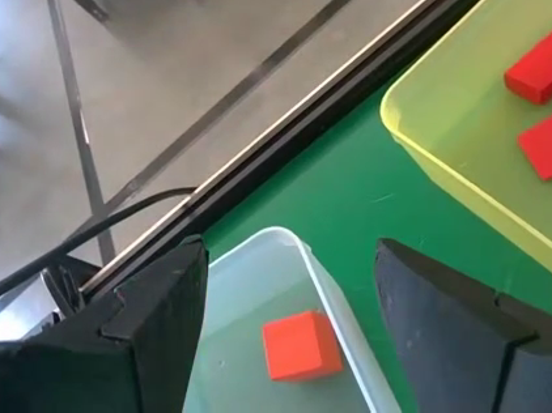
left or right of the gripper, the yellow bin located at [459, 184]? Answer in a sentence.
In the photo, the yellow bin located at [459, 184] is found to the right of the gripper.
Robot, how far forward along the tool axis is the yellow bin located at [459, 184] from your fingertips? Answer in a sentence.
The forward offset of the yellow bin located at [459, 184] from the gripper's fingertips along the tool axis is 3.2 in.
